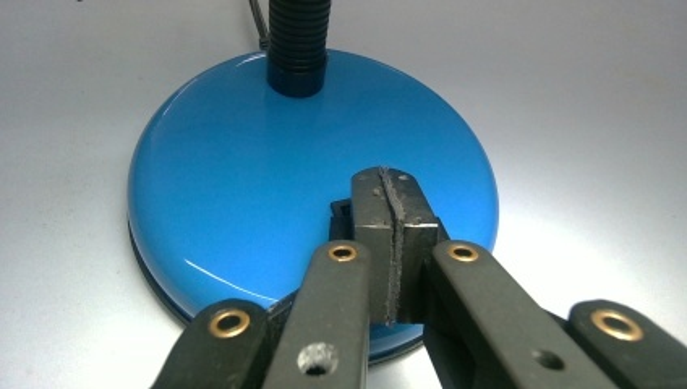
- the spot at pixel [146, 51] camera depth: 19 centimetres
- depth to the spot at pixel [114, 266]: 12 centimetres
- line length the spot at pixel [146, 51] to the spot at pixel [114, 266]: 12 centimetres
